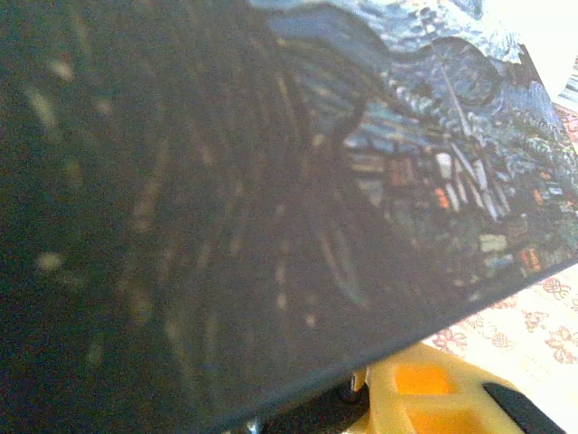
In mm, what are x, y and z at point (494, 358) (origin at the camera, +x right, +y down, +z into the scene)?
(385, 268, 663)

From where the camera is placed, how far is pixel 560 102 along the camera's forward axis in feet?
2.29

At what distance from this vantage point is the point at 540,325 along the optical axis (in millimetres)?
642

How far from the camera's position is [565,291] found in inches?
25.11

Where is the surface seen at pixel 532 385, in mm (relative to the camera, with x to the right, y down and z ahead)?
(431, 301, 624)

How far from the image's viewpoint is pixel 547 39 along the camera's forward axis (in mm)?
423

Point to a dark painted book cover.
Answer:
(271, 180)

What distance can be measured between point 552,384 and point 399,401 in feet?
2.47

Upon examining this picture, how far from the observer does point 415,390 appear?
0.06 meters

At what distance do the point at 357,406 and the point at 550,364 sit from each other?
75.6 centimetres

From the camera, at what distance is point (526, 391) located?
626 millimetres

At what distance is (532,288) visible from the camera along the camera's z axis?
2.175ft

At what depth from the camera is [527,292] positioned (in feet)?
2.18
